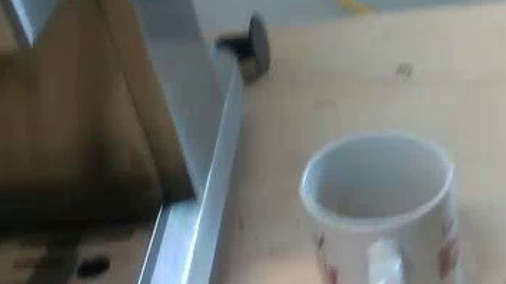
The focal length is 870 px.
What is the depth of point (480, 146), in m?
0.62
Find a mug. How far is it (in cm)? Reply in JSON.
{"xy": [385, 226], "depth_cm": 42.9}
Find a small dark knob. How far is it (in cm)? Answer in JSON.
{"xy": [249, 46], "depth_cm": 72.1}
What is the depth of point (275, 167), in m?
0.63
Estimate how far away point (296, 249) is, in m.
0.56
